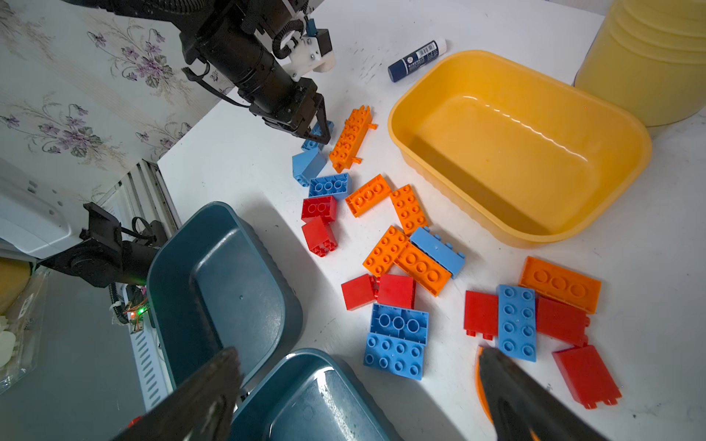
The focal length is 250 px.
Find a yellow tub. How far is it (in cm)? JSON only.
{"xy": [516, 153], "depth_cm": 32.0}
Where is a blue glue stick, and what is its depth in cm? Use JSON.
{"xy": [416, 59], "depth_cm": 41.2}
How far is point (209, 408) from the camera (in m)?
0.080
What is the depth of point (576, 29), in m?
0.361
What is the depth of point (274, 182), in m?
0.444
